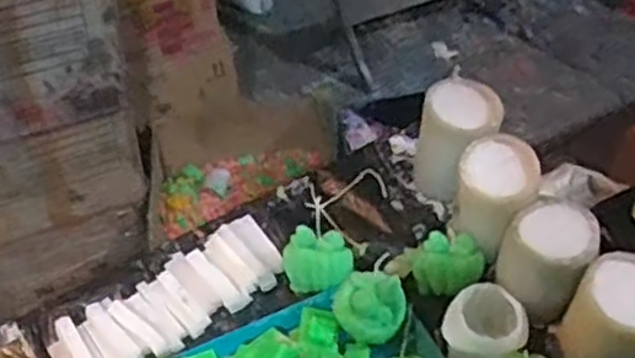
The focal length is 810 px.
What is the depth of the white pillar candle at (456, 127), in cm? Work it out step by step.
Endpoints: (471, 79), (440, 201)
Physical size ≈ 14.0 cm
Size in the image = √((471 − 440)² + (201 − 79)²) = 126 px
Depth = focal length × physical size / size in the image = 810 × 14.0 / 126 = 90.0 cm
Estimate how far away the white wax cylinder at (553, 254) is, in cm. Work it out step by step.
Endpoints: (594, 216), (530, 321)
Physical size ≈ 11.9 cm
Size in the image = √((594 − 530)² + (321 − 216)²) = 123 px
Depth = focal length × physical size / size in the image = 810 × 11.9 / 123 = 78.4 cm
